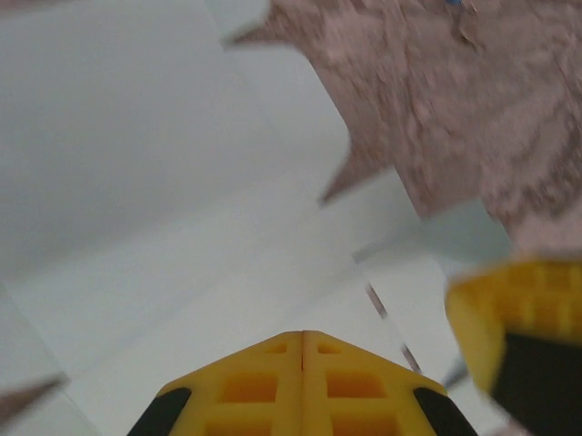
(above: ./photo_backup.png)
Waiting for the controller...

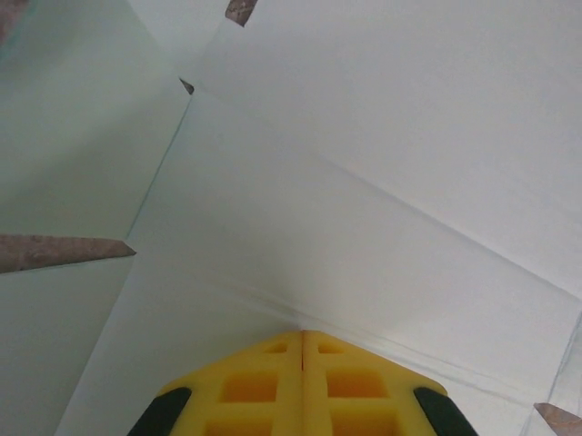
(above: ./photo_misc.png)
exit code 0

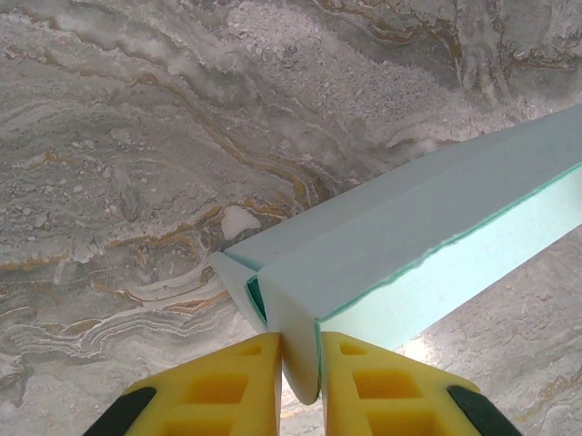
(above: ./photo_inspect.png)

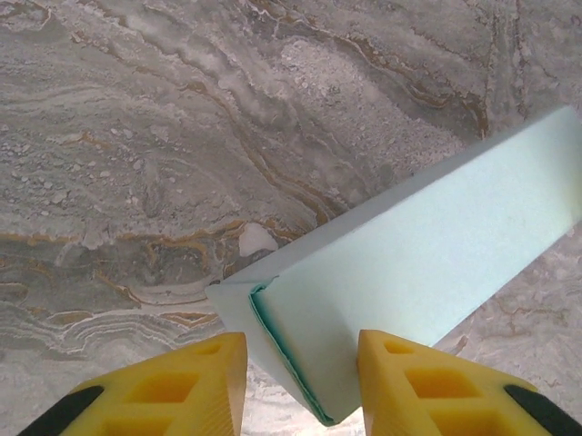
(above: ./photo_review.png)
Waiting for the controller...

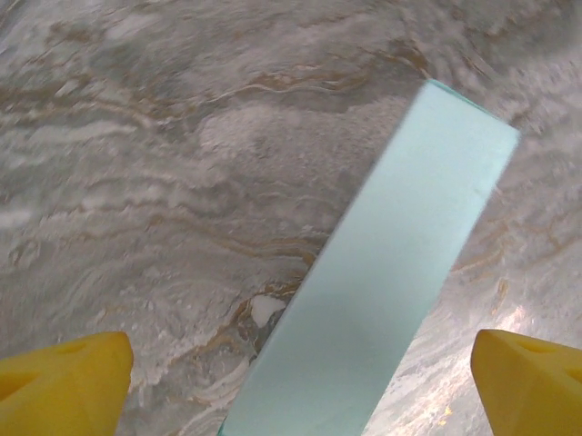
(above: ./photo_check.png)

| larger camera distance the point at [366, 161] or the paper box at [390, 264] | the point at [366, 161] |
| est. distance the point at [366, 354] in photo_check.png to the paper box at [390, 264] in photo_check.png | 0.033 metres |
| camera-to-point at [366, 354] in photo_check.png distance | 0.124 metres |
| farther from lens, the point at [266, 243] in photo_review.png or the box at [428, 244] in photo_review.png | the point at [266, 243] in photo_review.png |
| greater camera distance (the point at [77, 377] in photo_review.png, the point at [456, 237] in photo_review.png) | the point at [77, 377] in photo_review.png |
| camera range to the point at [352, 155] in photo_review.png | 0.226 metres |
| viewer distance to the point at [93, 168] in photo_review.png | 0.174 metres |
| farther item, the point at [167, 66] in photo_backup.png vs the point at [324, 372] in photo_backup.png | the point at [167, 66] in photo_backup.png |
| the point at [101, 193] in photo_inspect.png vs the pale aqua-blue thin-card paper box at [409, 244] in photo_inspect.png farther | the point at [101, 193] in photo_inspect.png |
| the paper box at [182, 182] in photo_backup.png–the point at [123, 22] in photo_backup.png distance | 0.083 metres |
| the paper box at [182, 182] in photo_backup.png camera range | 0.177 metres |
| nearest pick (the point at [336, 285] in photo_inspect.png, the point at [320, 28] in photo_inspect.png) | the point at [336, 285] in photo_inspect.png |
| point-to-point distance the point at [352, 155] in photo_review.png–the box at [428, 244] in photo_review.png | 0.124 metres |
